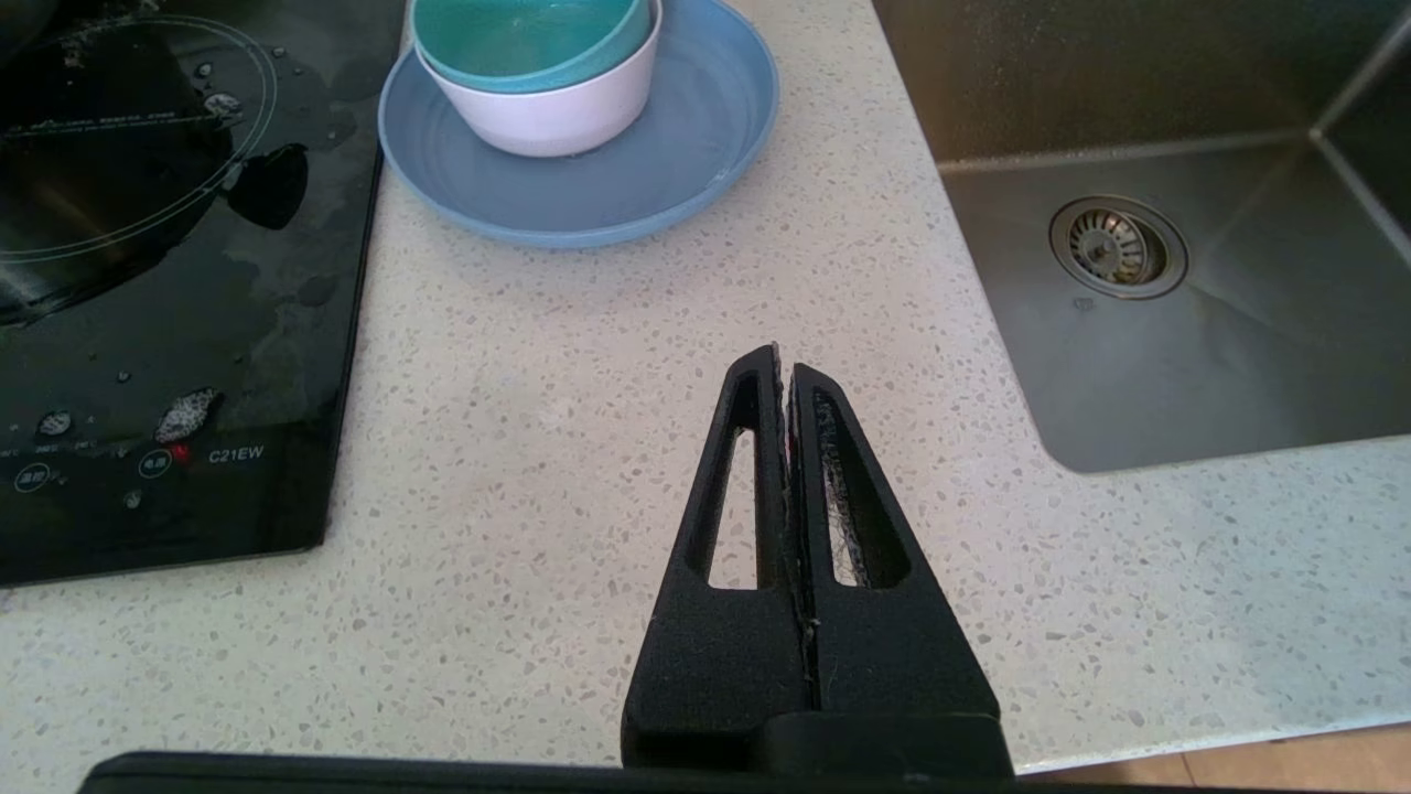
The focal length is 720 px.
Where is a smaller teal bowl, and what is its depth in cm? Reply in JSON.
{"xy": [502, 45], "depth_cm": 37.5}
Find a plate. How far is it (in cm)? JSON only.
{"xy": [600, 196], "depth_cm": 36.3}
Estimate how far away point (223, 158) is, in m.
0.38
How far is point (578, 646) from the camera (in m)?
0.26
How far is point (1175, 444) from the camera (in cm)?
53.6
